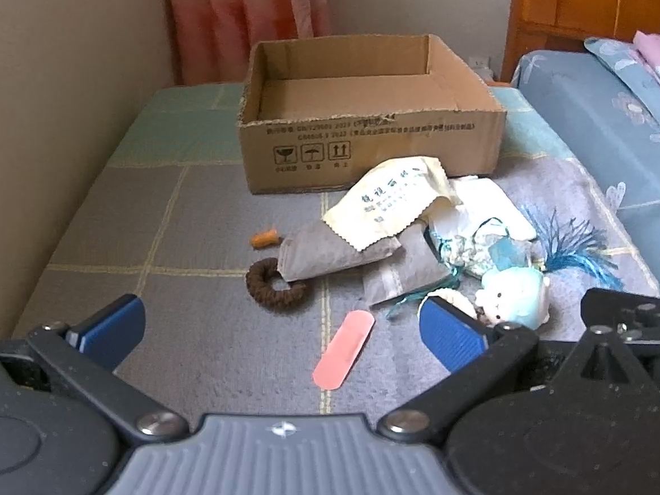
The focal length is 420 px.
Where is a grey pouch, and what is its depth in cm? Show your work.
Position in the image: (412, 269)
Edge pixels: (364, 288), (431, 249)
Size in the image = √((431 − 364)² + (288 − 249)²) = 78 px
True size ≈ 5.8 cm
Depth = focal length × true size ÷ size in the image = 420 × 5.8 ÷ 78 = 31.2 cm
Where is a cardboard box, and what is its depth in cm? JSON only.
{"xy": [289, 124], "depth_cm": 36.0}
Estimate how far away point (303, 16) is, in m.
0.859
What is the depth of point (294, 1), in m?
0.816
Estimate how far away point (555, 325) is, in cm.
26.0
